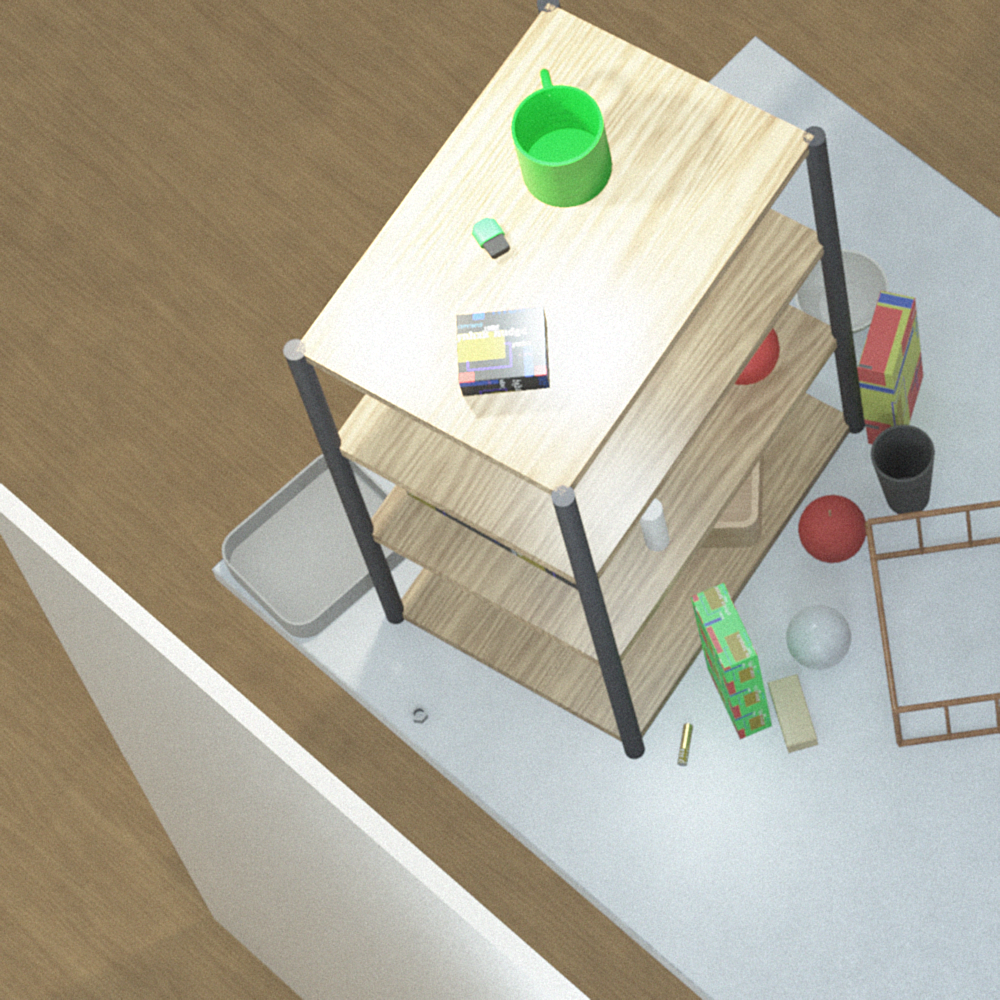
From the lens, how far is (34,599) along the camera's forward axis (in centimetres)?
551.7

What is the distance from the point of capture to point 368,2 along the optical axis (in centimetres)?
582.9

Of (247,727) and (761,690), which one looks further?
(761,690)

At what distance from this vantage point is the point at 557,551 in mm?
4200

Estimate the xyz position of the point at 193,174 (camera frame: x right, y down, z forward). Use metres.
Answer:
(-0.396, -0.420, 5.751)

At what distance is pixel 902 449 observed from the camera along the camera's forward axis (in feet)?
15.038

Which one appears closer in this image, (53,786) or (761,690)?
(761,690)

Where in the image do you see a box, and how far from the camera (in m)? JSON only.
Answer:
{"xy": [503, 351], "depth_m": 4.044}

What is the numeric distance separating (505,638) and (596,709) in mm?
127

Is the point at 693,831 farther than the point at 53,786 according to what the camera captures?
No

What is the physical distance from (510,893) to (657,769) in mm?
772

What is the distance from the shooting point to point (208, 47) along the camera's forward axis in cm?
583.2

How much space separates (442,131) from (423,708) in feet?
4.377

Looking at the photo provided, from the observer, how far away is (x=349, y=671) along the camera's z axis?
15.174ft

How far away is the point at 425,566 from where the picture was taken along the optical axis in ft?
14.561

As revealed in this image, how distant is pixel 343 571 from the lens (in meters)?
4.672

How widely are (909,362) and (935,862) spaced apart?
0.520m

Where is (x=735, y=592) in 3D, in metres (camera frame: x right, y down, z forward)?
(0.243, 0.095, 4.587)

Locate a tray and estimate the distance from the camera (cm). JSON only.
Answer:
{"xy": [305, 551], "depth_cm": 468.8}
